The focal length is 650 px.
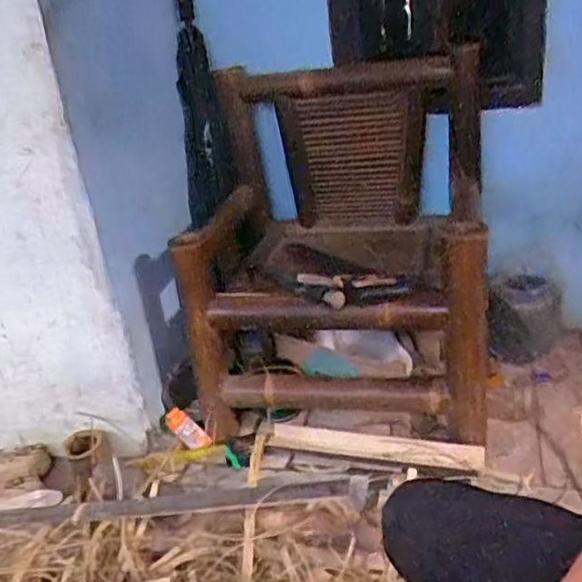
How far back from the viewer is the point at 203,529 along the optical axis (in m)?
1.20

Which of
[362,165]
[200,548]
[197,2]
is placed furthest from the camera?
[362,165]

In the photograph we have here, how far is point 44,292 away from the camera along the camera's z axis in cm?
125.5

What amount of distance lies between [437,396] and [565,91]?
79.7cm

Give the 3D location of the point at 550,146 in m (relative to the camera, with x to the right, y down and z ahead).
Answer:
(0.623, -0.346, 1.548)

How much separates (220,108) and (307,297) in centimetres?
71.1

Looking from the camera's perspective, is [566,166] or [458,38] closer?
[458,38]

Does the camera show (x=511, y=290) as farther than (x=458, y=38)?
Yes

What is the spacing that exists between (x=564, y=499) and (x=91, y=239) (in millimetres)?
990

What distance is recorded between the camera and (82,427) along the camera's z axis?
1.42m

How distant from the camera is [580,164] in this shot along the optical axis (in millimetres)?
1544

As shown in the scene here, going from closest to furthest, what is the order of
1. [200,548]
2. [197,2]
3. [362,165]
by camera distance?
[200,548] → [197,2] → [362,165]

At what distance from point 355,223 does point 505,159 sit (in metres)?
0.40

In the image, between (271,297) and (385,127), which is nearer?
(271,297)

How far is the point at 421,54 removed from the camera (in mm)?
1378

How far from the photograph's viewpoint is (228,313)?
1.28 metres

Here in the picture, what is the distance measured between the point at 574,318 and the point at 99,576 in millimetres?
1156

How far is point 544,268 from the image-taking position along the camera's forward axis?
1536mm

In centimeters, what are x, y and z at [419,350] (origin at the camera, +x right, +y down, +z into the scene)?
(31.1, 14.3, 155.7)

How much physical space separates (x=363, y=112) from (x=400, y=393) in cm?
61.2

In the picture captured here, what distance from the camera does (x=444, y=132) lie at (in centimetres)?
151.0

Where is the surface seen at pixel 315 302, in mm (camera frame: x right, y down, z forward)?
(45, 21, 1208)

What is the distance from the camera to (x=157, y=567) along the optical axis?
111.2 centimetres
